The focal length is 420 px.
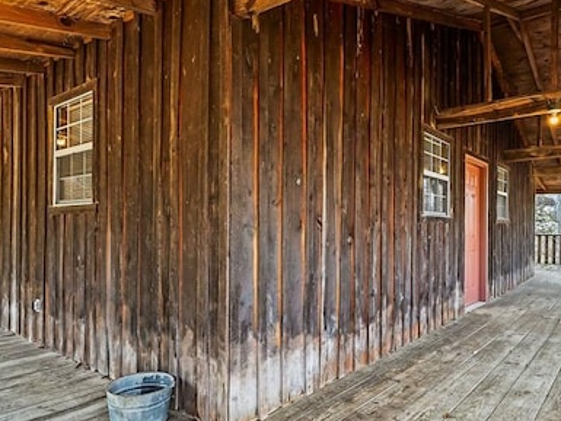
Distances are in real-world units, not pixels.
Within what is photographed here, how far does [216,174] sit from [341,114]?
1.28m

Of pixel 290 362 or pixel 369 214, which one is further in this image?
pixel 369 214

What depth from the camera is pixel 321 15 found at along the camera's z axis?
10.5ft

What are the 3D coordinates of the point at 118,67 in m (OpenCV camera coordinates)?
(-1.20, -1.07, 3.45)

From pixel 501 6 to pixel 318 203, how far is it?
11.5ft

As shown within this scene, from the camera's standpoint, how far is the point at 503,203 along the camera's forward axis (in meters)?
7.18

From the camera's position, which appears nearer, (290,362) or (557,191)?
(290,362)

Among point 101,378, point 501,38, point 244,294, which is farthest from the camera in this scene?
point 501,38

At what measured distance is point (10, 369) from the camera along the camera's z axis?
364cm

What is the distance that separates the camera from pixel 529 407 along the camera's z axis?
2.47 m

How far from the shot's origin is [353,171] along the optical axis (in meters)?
3.43

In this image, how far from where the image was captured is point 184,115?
9.25ft

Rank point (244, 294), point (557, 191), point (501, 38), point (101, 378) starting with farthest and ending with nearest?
point (557, 191), point (501, 38), point (101, 378), point (244, 294)

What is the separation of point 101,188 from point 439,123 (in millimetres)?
3559

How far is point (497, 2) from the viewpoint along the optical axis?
4498 millimetres

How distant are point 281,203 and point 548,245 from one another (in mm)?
11826

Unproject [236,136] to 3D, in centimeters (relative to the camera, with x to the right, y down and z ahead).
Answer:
(-24, -43, 257)

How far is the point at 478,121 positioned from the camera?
4.56 m

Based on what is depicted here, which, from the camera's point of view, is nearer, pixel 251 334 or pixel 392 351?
pixel 251 334

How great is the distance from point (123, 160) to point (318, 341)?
6.53 feet

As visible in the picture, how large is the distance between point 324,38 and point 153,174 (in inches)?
62.8

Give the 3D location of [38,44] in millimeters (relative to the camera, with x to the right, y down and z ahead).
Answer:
(-1966, -1360, 3873)

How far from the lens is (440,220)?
4727 millimetres
